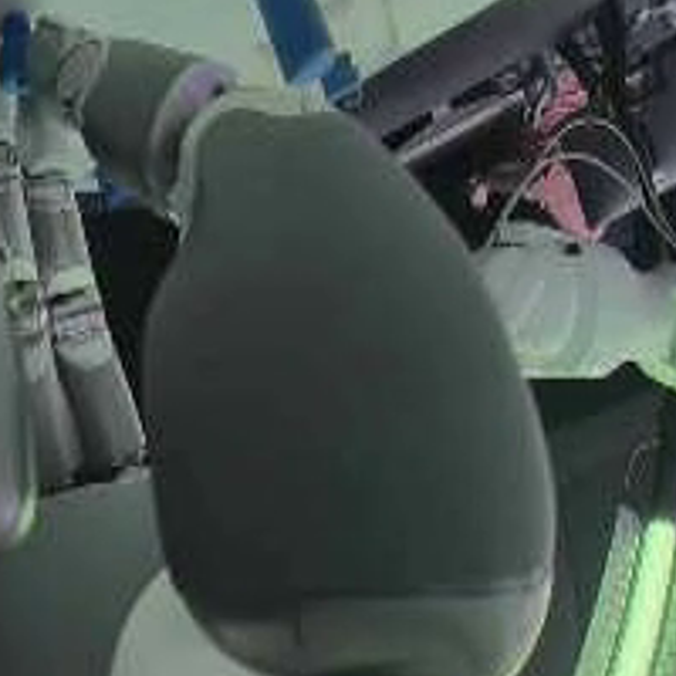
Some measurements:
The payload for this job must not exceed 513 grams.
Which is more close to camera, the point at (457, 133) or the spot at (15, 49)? The spot at (15, 49)
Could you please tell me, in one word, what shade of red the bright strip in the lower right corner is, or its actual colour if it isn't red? Green
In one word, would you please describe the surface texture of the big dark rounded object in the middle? Smooth
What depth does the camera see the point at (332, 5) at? 19cm
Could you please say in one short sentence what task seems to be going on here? No clear task can be made out, as a large dark rounded part blocks most of the view.
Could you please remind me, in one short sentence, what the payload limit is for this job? The payload limit is 513 grams.
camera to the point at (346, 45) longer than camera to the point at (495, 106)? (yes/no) No
